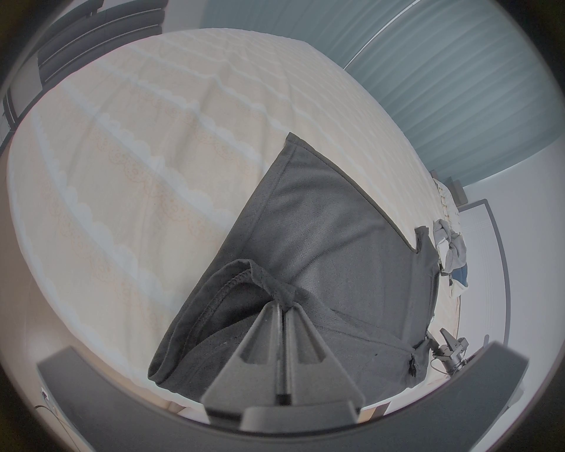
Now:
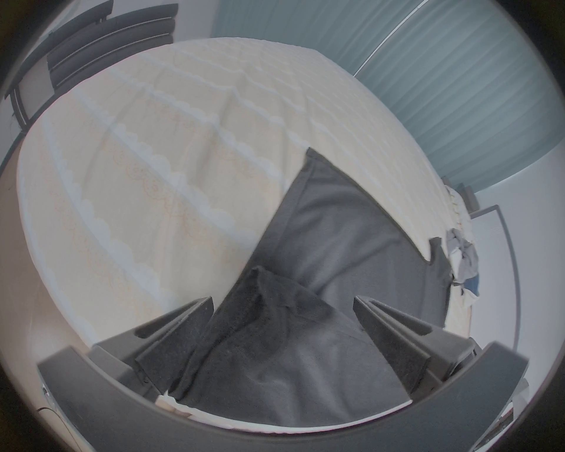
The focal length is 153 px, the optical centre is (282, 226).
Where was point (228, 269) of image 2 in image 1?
[205, 249]
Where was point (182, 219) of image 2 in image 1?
[160, 201]
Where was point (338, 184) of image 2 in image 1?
[319, 168]
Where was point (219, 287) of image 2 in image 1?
[196, 266]
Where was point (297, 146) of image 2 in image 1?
[277, 132]
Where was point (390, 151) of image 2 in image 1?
[376, 142]
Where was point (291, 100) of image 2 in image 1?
[274, 88]
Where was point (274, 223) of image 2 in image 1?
[251, 204]
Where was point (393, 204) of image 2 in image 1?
[377, 192]
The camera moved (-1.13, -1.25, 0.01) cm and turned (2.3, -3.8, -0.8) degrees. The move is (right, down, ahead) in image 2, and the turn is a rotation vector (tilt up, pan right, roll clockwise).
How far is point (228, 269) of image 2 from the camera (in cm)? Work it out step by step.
In image 1: (205, 249)
Lens distortion: small
With the camera's turn undone = (205, 249) rotated by (-2.3, 3.8, 0.8) degrees = (217, 254)
Shift in y = 254 − 269 = -15 px
Pixels from centre = 254 − 226 = 28 px
Depth = (focal length × move down − pixels from centre × move ahead) / shift = (153 × (-1.25) − 28 × 0.01) / (-15) = (-191.25 − 0.28) / (-15) = -191.53 / (-15) = 12.8 cm
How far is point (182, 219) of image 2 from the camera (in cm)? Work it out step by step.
In image 1: (160, 201)
Lens distortion: too large to triangulate
Estimated depth ≈ 11.1 cm
